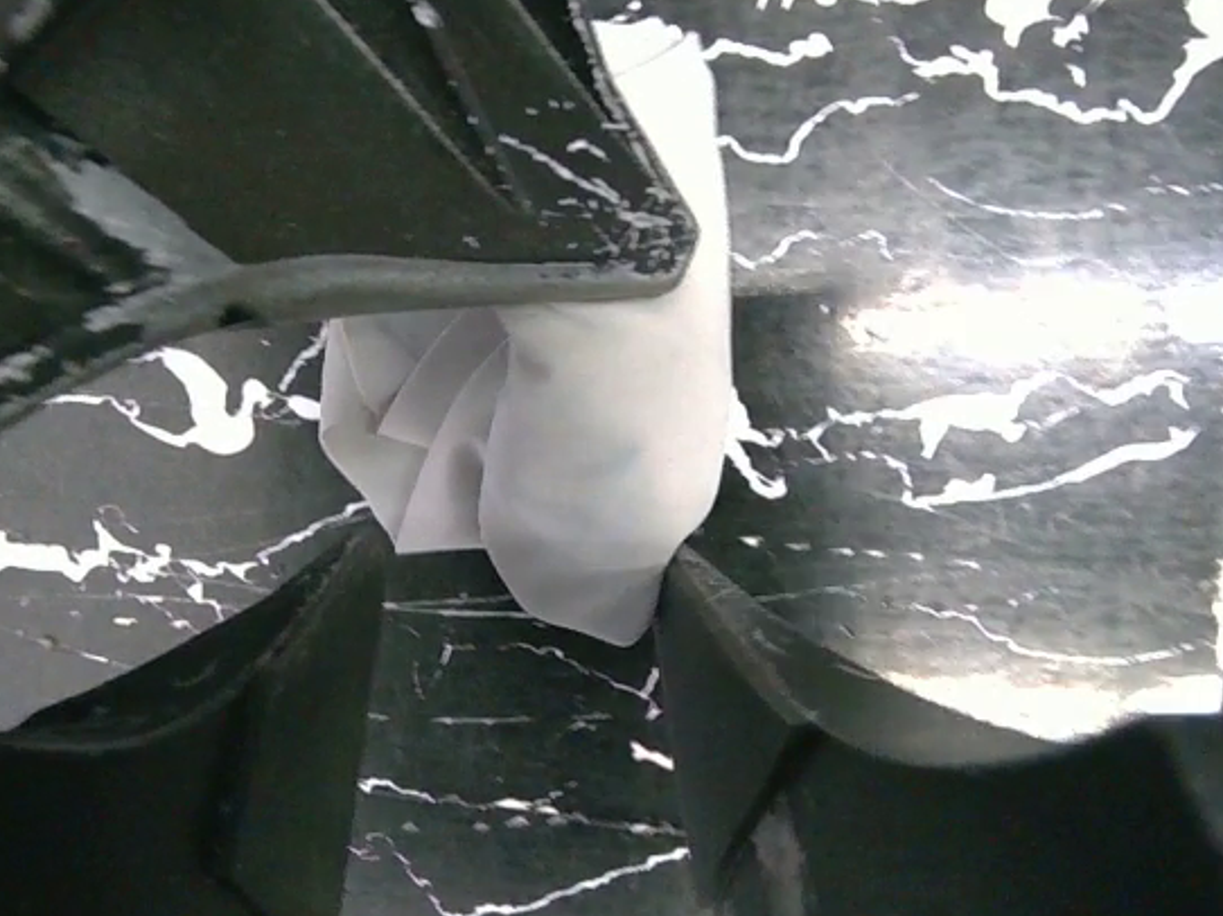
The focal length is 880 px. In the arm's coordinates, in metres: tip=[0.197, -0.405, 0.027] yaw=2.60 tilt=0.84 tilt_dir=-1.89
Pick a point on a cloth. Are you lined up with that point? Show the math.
Cloth: pixel (544, 438)
Going straight down, the gripper lands at: (524, 562)
Gap right in the image ≈ 0.008 m
Gap up in the image ≈ 0.022 m
Image right, in the arm's axes = (cos(yaw), sin(yaw)) = (cos(2.60), sin(2.60)) = (-0.857, 0.516)
Image up, in the arm's axes = (-sin(yaw), cos(yaw)) = (-0.516, -0.857)
Move = gap right × image right + gap up × image up = 0.008 × (-0.857, 0.516) + 0.022 × (-0.516, -0.857) = (-0.018, -0.015) m
New position = tip + move = (0.197, -0.405) + (-0.018, -0.015) = (0.179, -0.420) m
Length of the move = √((-0.018)² + (-0.015)²) = 0.023 m
Lined up (within 0.02 m)? 0.023 ≥ 0.02, so no
